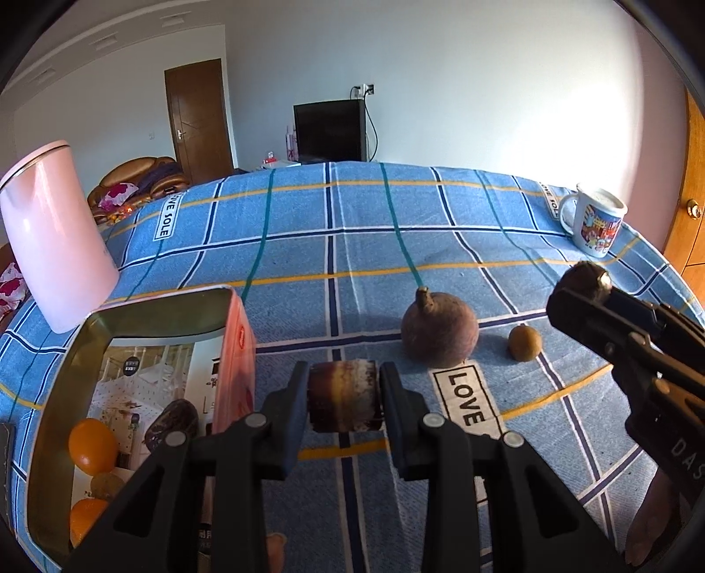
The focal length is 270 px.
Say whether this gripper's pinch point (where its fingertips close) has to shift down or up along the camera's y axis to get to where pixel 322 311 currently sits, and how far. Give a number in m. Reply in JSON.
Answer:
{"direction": "up", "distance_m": 0.027}

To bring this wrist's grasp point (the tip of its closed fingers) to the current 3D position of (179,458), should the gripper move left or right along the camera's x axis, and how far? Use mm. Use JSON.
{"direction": "left", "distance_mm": 46}

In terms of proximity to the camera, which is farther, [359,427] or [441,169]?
[441,169]

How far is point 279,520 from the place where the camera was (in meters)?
0.097

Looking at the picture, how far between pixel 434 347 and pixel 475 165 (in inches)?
50.10

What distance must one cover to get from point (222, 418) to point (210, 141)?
176.14 inches

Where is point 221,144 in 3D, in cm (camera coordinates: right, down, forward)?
(-192.4, -244.9, 337.6)

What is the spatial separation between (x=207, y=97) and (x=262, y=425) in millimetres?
4556

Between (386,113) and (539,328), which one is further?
(386,113)

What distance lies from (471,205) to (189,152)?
4.271 m

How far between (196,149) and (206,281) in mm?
4235

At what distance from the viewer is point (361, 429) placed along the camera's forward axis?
106 mm

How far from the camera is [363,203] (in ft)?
1.051

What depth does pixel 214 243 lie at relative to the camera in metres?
0.296

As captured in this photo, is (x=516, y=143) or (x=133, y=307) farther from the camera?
(x=516, y=143)

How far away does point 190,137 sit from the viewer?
296.3 cm

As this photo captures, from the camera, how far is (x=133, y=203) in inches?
79.49

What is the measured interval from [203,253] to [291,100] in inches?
95.66

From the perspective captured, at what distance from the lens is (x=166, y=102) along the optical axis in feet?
7.791

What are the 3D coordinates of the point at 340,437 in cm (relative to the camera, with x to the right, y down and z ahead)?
(-0.2, 7.4, 13.3)

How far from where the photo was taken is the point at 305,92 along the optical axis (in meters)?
1.714

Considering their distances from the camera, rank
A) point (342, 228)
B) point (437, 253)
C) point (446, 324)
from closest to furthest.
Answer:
point (446, 324) < point (437, 253) < point (342, 228)

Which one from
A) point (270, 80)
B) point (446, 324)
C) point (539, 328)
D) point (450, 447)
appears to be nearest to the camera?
point (450, 447)

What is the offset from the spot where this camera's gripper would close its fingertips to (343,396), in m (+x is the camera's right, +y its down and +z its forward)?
(0.000, 0.003, -0.027)

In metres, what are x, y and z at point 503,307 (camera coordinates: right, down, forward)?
(0.139, 0.006, 0.207)

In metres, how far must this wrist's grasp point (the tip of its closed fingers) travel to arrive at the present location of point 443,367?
0.063

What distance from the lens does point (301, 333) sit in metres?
0.193
